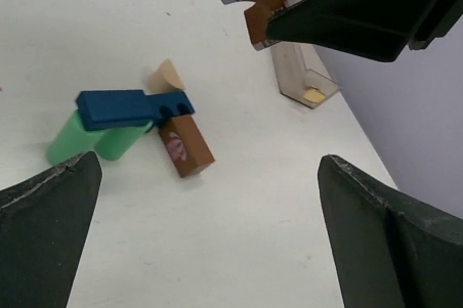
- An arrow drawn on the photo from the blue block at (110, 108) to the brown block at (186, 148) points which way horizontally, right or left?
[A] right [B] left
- A
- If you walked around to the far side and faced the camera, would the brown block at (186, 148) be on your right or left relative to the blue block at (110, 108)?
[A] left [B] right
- A
